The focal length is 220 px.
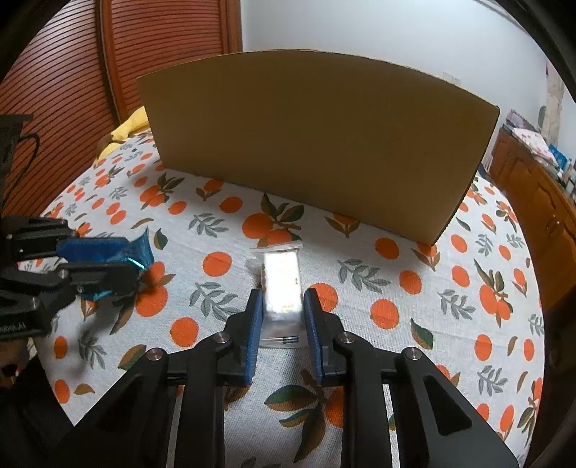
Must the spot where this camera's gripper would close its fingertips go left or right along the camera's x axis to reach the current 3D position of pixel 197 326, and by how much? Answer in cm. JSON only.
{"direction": "left", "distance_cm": 5.1}

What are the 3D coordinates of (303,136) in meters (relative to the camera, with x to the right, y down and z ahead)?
(0.014, -0.068, 0.137)

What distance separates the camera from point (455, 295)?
0.403 feet

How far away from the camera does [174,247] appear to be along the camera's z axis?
157 mm

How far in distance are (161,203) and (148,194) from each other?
0.032 m

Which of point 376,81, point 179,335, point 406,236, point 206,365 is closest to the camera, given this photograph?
point 206,365

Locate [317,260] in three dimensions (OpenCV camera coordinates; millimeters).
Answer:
(24, 15, 148)

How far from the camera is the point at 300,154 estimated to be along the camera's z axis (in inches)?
5.88

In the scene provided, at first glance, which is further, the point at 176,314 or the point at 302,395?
the point at 176,314

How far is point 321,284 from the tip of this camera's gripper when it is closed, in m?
0.026

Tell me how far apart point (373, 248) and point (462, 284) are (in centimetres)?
8.2

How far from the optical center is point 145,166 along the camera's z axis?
0.248 metres

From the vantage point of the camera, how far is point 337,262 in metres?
0.146

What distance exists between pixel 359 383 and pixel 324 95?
138mm

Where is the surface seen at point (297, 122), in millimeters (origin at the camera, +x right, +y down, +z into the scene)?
(10, -76, 130)

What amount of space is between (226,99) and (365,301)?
16.9cm

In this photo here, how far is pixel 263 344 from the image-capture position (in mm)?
110

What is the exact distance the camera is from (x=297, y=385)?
0.315ft

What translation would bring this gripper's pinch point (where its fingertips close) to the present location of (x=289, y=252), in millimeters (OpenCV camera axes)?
(3, -28, 5)

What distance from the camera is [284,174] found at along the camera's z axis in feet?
0.558

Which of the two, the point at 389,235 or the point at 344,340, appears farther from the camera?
the point at 389,235

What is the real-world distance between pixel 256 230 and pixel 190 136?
112 mm

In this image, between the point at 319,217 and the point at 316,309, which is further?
the point at 319,217

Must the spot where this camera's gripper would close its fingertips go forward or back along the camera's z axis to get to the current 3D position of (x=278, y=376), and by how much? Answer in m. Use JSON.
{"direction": "back", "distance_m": 0.030}

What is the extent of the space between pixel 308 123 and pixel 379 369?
0.136 m

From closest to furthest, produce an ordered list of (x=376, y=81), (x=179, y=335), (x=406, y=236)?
(x=376, y=81)
(x=179, y=335)
(x=406, y=236)

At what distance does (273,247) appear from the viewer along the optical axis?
0.476 feet
